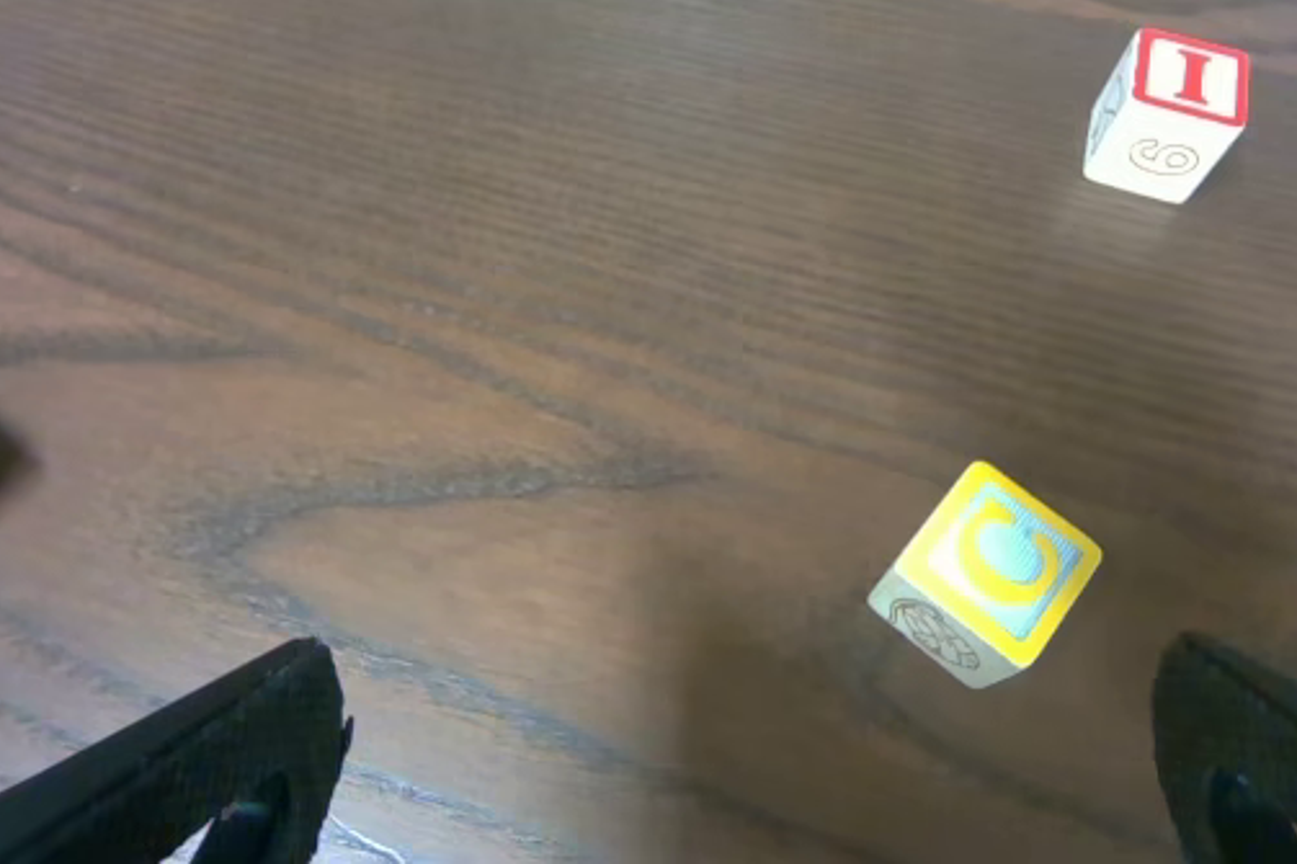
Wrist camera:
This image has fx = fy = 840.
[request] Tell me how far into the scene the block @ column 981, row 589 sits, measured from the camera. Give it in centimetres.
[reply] It's roughly 15.4 centimetres from the lens.
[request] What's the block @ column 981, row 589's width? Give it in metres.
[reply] 0.029 metres or so.
